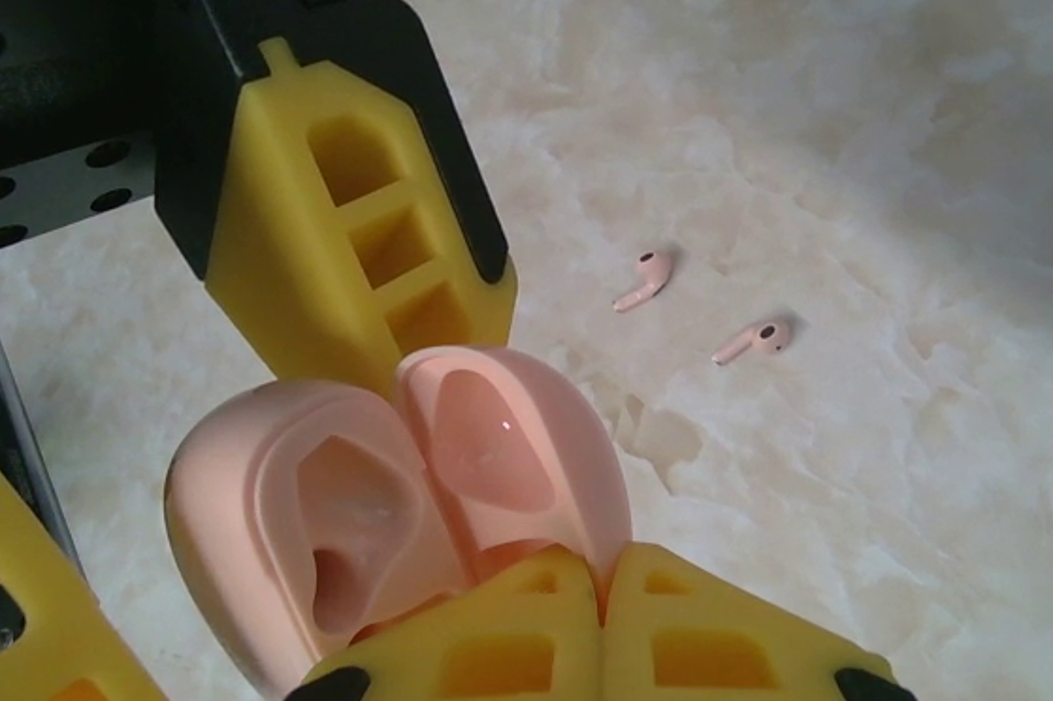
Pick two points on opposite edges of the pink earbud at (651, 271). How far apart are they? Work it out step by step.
Real span ≈ 2.9 cm
Edge pixels: (631, 308), (663, 252)
Apparent span = √((663 - 631)² + (308 - 252)²) = 64 px
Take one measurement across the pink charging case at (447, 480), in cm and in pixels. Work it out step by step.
Real span ≈ 5.0 cm
Edge pixels: (183, 574), (602, 426)
Apparent span = √((602 - 183)² + (574 - 426)²) = 444 px
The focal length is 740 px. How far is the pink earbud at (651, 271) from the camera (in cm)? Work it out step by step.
Depth = focal length · real span / apparent span = 740 · 2.9 / 64 = 33.5 cm
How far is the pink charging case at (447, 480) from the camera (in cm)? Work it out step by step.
Depth = focal length · real span / apparent span = 740 · 5.0 / 444 = 8.3 cm
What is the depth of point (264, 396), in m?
0.078
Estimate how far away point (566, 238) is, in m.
0.355
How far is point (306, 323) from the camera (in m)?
0.096
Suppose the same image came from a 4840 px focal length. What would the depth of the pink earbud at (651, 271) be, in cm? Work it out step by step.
Depth = focal length · real span / apparent span = 4840 · 2.9 / 64 = 219.3 cm
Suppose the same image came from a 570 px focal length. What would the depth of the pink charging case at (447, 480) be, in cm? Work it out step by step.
Depth = focal length · real span / apparent span = 570 · 5.0 / 444 = 6.4 cm
